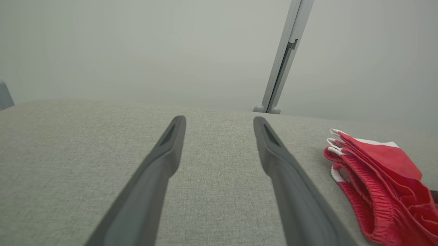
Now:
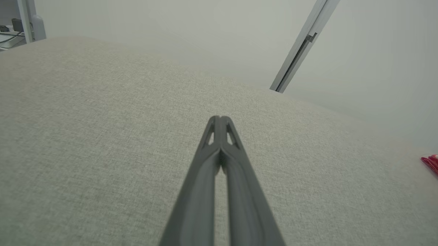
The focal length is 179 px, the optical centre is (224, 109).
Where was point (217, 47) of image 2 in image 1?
[196, 74]
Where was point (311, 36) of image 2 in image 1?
[292, 42]
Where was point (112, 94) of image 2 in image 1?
[59, 190]
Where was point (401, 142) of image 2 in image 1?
[420, 141]
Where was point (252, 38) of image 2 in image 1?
[231, 57]
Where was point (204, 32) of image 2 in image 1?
[179, 62]
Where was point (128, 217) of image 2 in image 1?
out of view
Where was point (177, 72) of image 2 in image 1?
[148, 126]
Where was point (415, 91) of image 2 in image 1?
[412, 74]
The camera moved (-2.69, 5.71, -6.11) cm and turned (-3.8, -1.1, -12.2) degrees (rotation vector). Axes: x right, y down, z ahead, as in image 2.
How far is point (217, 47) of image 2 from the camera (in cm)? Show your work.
In image 1: (196, 74)
Lens distortion: small
Corrected for the turn = (196, 74) rotated by (3.8, 1.1, 12.2) degrees = (208, 57)
Disparity in y = 57 − 47 = 10 px
Pixels from centre = 57 − 109 = -52 px
Depth = (focal length × move down − pixels from centre × move ahead) ÷ disparity = (179 × 5.71 − (-52) × (-6.11)) ÷ 10 = (1022.09 − 317.72) ÷ 10 = 704.37 ÷ 10 = 70.4 cm
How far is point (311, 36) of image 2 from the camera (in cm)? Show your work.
In image 1: (292, 42)
Lens distortion: small
Corrected for the turn = (292, 42) rotated by (3.8, 1.1, 12.2) degrees = (312, 45)
Disparity in y = 45 − 36 = 9 px, too small to triangulate
Depth by eye ≈ 64.4 cm
